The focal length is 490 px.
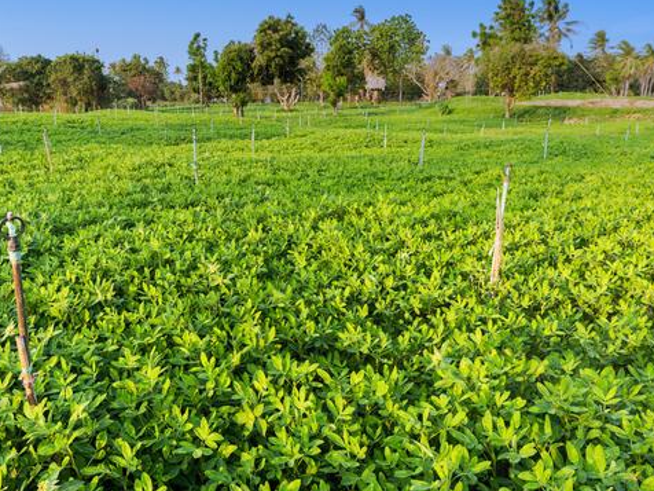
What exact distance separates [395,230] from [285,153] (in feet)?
42.5

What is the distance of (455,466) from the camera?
2168 mm

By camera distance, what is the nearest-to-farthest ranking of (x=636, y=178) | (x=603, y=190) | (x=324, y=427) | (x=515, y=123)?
(x=324, y=427) < (x=603, y=190) < (x=636, y=178) < (x=515, y=123)

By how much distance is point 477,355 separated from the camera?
135 inches

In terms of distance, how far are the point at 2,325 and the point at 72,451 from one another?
6.31 feet

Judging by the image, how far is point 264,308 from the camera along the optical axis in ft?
13.6

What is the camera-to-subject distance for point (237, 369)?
3.38 m

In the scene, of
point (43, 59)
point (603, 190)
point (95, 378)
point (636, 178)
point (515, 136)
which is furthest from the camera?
point (43, 59)

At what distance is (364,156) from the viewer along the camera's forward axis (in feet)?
57.4

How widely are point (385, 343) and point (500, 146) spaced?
70.7 feet

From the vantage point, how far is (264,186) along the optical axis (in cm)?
1048

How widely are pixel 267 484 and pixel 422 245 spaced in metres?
4.29

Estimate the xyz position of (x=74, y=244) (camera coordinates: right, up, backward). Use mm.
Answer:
(-2961, 17, -5625)

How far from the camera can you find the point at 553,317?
13.4ft

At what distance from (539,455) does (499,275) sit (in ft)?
8.71

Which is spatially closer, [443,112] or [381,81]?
[443,112]

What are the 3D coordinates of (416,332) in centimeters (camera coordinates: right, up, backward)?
(68, -66, -378)

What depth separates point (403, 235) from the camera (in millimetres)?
6375

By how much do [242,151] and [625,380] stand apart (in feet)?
56.4

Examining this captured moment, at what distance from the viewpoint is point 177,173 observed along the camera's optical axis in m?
12.1

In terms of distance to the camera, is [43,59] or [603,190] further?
[43,59]

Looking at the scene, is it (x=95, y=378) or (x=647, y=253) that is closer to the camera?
(x=95, y=378)

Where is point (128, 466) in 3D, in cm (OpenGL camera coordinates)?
(-93, -103, -223)
